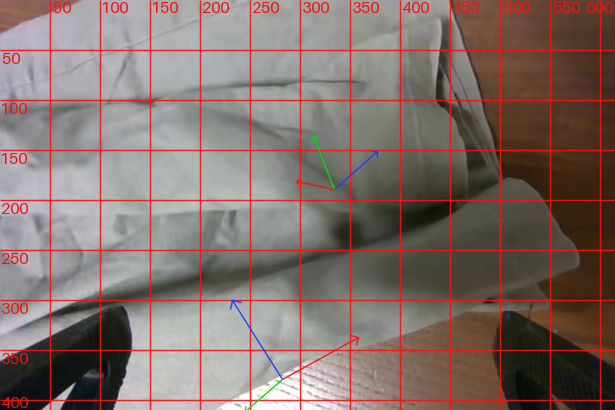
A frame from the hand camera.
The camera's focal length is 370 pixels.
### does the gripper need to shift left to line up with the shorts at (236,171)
Yes

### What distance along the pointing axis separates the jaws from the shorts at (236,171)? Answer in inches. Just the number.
5.0

